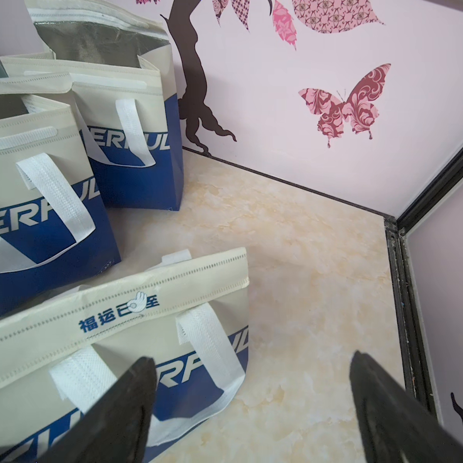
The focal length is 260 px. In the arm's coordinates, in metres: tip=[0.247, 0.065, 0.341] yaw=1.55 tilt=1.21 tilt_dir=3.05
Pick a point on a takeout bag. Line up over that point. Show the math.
Takeout bag: pixel (170, 314)
Where the gripper would land: (207, 447)
Offset right in the image ≈ -0.048 m
Offset up in the image ≈ 0.061 m
Image right, in the arm's axes = (cos(yaw), sin(yaw)) = (cos(1.55), sin(1.55)) = (0.021, 1.000)
Image up, in the arm's axes = (-sin(yaw), cos(yaw)) = (-1.000, 0.021)
Move = offset right × image right + offset up × image up = -0.048 × (0.021, 1.000) + 0.061 × (-1.000, 0.021) = (-0.062, -0.047) m
Goal = tip + move = (0.247, 0.065) + (-0.062, -0.047) = (0.185, 0.018) m
Distance to move = √((-0.062)² + (-0.047)²) = 0.078 m
Lined up already (within 0.02 m)? 0.078 ≥ 0.02, so no
